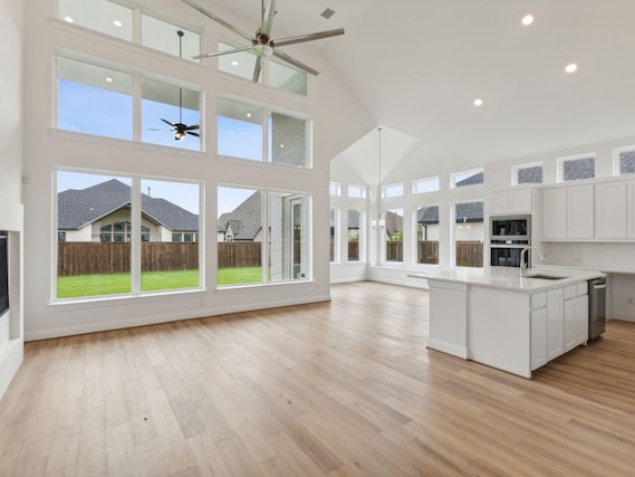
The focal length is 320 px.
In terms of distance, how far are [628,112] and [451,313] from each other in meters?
4.63

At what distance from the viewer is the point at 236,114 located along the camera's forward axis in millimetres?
6129

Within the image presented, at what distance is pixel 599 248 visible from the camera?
592 cm

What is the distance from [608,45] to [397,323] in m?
4.84

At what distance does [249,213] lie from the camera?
630 centimetres

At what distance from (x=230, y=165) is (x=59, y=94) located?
263 centimetres

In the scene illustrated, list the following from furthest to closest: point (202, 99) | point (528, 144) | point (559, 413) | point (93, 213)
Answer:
point (528, 144)
point (202, 99)
point (93, 213)
point (559, 413)

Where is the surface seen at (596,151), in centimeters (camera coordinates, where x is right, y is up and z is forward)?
(510, 160, 602)

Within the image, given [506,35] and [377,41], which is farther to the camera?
[377,41]

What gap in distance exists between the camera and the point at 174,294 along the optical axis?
520cm

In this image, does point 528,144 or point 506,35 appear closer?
point 506,35

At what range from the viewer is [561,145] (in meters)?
6.35

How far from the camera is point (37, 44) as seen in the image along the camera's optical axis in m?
4.09

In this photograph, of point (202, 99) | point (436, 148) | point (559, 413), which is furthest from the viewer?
point (436, 148)

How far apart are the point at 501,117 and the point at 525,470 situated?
612cm

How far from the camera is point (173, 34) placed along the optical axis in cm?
533

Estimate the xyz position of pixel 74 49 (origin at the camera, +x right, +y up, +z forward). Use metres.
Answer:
(-3.47, 2.69, 4.37)

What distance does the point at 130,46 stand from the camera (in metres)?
4.82

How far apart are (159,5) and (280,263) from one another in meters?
5.02

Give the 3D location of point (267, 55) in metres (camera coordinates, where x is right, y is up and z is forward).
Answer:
(-0.59, 2.14, 3.67)

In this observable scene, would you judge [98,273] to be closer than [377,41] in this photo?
Yes

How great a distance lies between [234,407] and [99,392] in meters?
1.29

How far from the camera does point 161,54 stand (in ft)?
16.7
